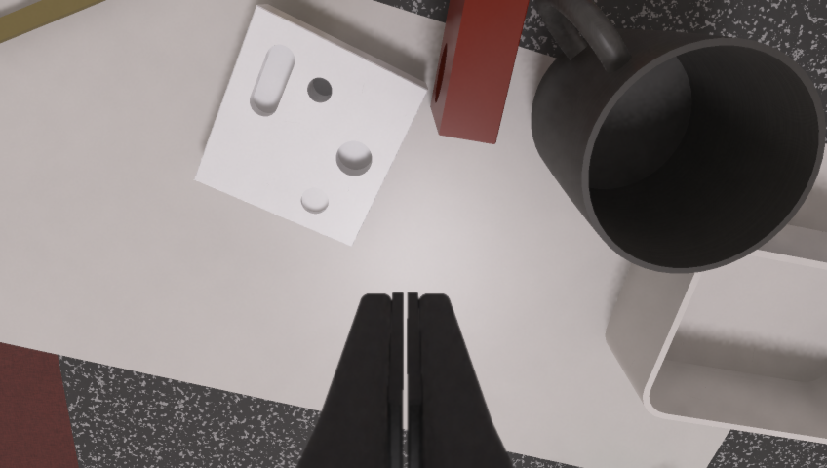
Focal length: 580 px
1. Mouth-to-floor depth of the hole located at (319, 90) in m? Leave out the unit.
0.021
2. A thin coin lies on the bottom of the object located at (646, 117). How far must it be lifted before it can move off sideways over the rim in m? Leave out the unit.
0.092
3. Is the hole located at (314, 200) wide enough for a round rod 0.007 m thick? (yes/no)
Yes
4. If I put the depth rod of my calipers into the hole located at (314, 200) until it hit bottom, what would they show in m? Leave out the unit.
0.003
